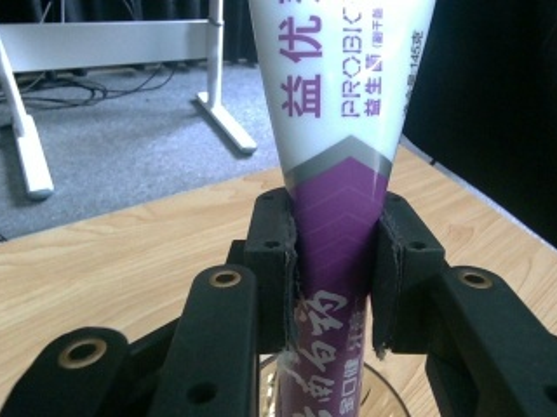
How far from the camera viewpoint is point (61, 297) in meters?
0.287

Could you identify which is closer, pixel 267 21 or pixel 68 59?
pixel 267 21

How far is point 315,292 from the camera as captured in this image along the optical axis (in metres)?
0.092

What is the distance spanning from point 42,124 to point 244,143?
790mm

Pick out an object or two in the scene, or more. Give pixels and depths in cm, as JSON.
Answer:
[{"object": "toothpaste tube", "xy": [338, 174], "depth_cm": 8.3}]

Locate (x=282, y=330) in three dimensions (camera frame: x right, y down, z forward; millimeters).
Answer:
(1, 26, 81)

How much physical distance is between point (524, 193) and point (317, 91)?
1.290 metres

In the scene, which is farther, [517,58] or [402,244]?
[517,58]

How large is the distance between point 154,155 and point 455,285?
1486 millimetres

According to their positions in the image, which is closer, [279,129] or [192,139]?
[279,129]

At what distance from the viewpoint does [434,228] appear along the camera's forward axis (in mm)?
405

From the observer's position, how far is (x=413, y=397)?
0.263 metres

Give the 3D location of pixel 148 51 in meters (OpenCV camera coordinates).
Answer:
(-0.498, -0.608, 1.471)

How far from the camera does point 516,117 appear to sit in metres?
1.103

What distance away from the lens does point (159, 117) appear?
1.663 metres

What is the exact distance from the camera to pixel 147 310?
0.946 feet

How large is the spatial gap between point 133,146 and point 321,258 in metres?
1.520

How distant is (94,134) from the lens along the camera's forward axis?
1.500m
